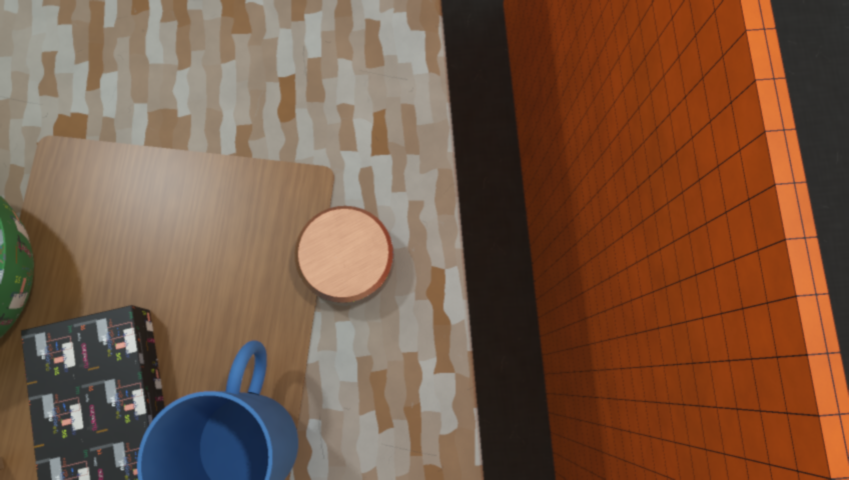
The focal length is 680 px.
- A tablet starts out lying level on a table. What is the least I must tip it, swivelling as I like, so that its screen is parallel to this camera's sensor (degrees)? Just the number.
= 12
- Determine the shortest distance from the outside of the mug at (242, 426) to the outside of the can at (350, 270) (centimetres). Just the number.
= 6.1
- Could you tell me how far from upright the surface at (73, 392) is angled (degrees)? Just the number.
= 90
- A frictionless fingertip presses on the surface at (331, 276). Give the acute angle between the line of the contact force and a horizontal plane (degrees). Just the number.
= 90
